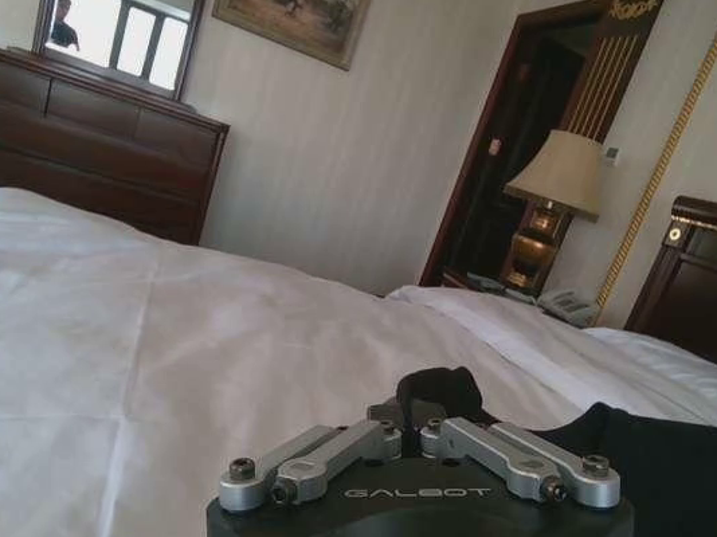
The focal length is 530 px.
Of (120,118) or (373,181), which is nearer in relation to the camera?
(120,118)

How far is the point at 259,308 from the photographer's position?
926 mm

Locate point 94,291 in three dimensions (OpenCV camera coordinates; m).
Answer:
(-0.377, 0.034, 0.764)

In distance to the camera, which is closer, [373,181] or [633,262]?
[633,262]

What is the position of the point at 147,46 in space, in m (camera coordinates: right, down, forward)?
(-1.091, -1.147, 2.803)

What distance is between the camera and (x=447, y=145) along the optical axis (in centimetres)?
353.1

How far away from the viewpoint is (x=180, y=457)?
0.474 metres

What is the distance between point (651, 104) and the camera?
227.8 cm

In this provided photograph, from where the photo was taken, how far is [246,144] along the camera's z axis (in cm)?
312.2

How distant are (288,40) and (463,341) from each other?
2.394 meters

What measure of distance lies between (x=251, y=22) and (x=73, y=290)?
8.486 feet

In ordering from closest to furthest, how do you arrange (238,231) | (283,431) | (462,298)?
(283,431) → (462,298) → (238,231)

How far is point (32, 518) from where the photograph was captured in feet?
1.185

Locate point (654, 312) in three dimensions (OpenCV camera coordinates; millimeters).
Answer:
(1134, 168, 1979)

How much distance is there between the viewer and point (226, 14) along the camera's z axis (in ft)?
9.484

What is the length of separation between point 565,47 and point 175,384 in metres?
3.479

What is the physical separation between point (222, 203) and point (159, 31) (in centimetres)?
94.5

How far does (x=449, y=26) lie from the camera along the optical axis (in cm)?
330.2

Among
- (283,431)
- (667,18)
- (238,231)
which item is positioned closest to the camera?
(283,431)

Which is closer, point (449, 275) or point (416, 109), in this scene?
point (449, 275)

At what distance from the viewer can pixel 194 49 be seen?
2897mm

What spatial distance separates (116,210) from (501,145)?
2.344 meters

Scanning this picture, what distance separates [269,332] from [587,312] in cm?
163.7
